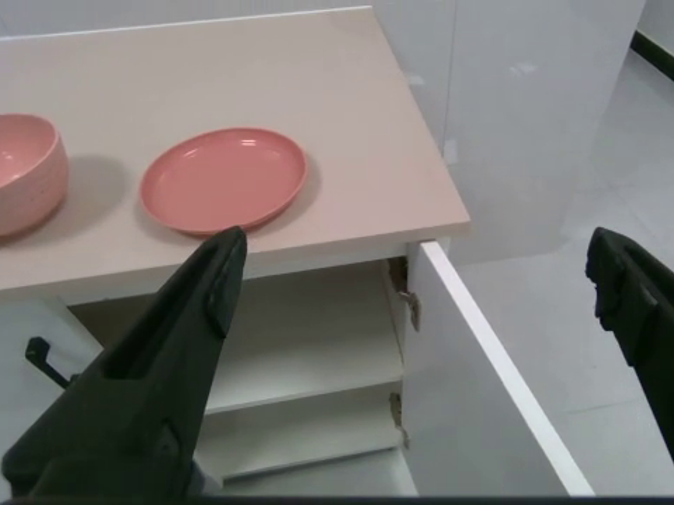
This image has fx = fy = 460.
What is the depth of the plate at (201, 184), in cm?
45.7
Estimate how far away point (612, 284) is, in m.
0.112
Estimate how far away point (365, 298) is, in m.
0.817
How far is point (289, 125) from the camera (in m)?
0.566
